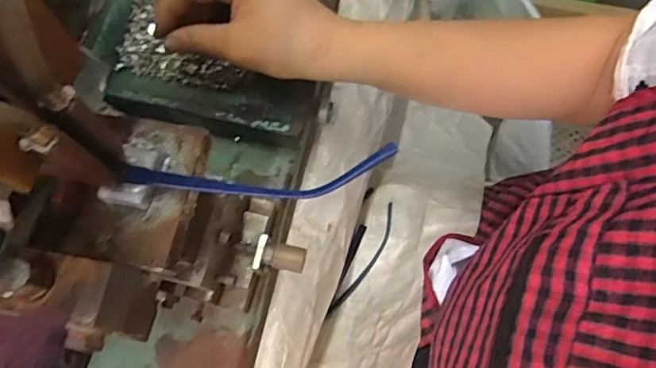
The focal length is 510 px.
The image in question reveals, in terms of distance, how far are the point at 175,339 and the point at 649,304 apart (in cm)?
31.8

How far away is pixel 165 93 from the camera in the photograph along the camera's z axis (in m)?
0.43

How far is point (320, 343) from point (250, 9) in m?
0.37

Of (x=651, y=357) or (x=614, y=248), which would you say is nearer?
(x=651, y=357)

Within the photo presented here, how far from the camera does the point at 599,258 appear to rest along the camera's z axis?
10.22 inches

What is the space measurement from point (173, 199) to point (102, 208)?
0.04m

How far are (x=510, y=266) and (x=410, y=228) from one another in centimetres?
28.3

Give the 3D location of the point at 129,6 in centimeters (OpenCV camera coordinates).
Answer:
(-18.4, -16.5, 47.2)

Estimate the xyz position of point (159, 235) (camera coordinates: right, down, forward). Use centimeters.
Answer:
(-8.6, 2.6, 25.8)

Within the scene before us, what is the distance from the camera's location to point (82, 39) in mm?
452

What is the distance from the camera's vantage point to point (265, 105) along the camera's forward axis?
447 millimetres

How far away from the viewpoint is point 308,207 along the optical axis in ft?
1.58

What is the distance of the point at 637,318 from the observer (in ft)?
0.78

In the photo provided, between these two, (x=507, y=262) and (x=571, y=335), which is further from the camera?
(x=507, y=262)

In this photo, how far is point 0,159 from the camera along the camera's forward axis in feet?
0.61

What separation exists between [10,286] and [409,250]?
42.9 cm

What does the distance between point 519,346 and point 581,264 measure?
0.05m

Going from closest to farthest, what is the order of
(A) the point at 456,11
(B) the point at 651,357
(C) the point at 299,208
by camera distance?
(B) the point at 651,357, (C) the point at 299,208, (A) the point at 456,11

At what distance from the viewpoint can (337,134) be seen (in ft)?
1.70

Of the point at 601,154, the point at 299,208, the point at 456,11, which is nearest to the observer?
the point at 601,154

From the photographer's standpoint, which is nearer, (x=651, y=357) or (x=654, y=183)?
(x=651, y=357)

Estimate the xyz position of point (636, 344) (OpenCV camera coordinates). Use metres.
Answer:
(0.142, 0.074, 0.233)

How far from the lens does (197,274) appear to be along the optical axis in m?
0.33
